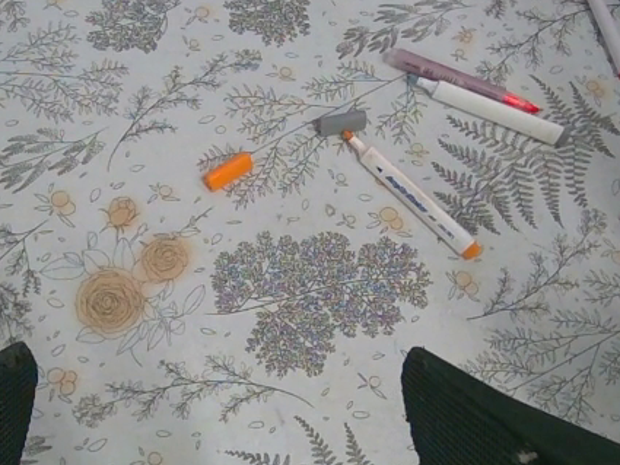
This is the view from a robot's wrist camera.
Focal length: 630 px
1. Give the depth of the orange-tipped pen at x=409, y=194 relative to the camera. Round it. Spell it out.
Forty centimetres.
2. Give the depth of the point at x=145, y=322 relative to the camera. Round it. Spell it out.
Thirty-five centimetres.
3. Give the depth of the point at x=466, y=308 relative to the camera. Round it. Spell it out.
Thirty-nine centimetres.
